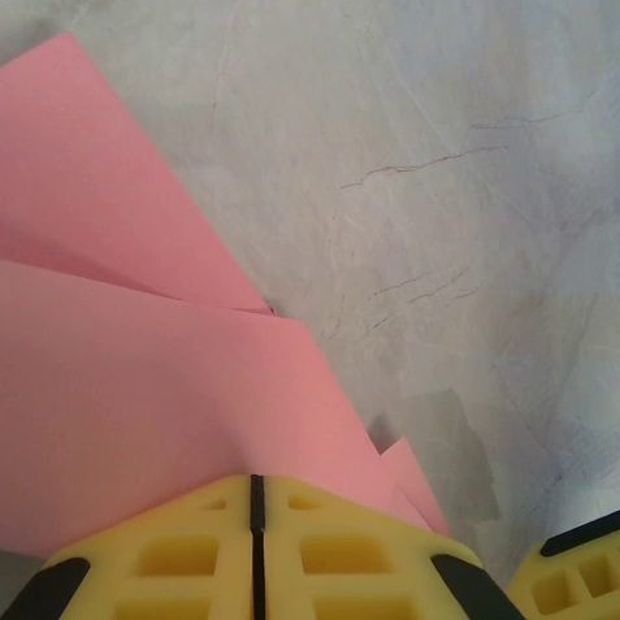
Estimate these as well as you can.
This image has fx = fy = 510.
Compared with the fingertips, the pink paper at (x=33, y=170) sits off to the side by 3.2 cm to the left.
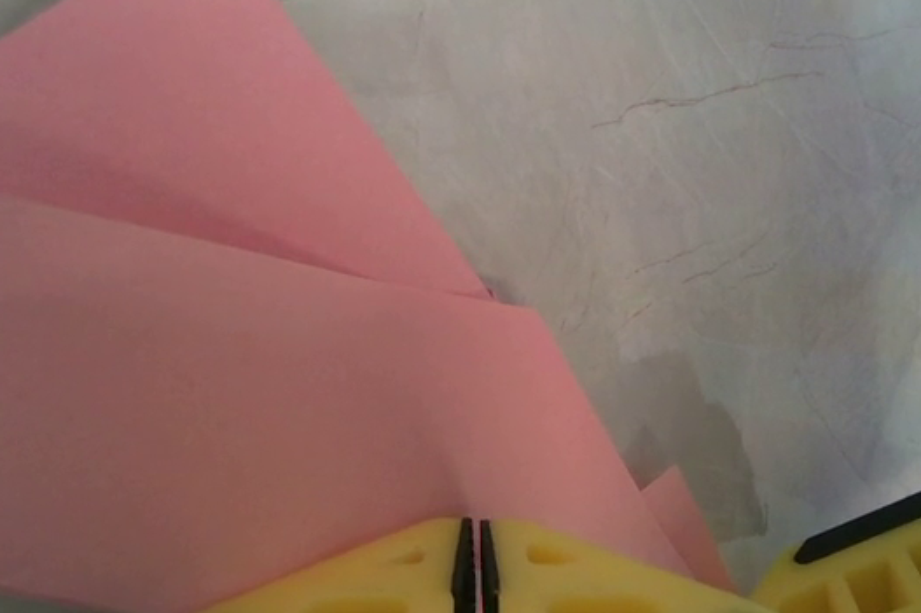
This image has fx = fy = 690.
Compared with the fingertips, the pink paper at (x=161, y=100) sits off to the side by 3.3 cm to the left.
